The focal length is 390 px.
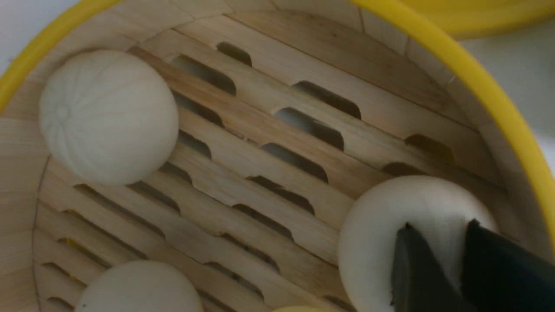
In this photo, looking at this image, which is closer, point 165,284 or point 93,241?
point 165,284

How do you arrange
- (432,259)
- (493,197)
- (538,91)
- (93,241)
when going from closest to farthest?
(432,259) → (493,197) → (538,91) → (93,241)

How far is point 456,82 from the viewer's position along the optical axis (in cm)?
11.5

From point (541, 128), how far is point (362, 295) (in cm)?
10.3

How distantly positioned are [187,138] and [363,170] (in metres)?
0.076

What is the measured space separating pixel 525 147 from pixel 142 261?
0.461 feet

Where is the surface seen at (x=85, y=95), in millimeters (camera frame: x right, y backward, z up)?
(-69, -137, 23)

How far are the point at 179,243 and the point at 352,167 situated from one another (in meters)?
0.082

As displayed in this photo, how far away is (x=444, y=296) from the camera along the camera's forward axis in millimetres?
83

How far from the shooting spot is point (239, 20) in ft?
0.514

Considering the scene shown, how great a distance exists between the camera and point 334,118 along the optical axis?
0.500 ft

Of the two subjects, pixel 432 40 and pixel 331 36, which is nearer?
pixel 432 40

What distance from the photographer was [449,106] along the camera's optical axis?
5.47 inches

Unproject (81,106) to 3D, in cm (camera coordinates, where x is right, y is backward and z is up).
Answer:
(-7.1, -13.7, 2.0)

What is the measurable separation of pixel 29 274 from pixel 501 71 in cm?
23.2

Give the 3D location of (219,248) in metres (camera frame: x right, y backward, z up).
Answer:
(-0.028, -0.168, -0.037)

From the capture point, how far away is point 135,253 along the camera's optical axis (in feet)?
0.589

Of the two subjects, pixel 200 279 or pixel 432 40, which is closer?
pixel 432 40

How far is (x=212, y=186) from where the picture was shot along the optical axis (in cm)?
16.7

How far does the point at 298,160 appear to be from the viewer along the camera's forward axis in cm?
15.9

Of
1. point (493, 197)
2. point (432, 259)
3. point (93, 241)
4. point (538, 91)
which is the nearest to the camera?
point (432, 259)

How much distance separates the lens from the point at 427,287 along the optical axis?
0.276 ft

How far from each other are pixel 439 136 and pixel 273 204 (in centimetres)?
6.9
